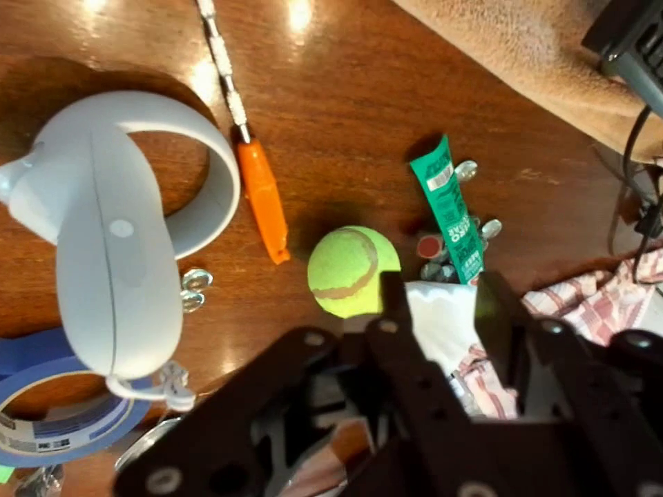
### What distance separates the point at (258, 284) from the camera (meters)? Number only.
0.371

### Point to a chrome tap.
not in the image

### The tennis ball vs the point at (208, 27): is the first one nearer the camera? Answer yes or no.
no

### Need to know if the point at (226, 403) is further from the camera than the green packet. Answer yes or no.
no

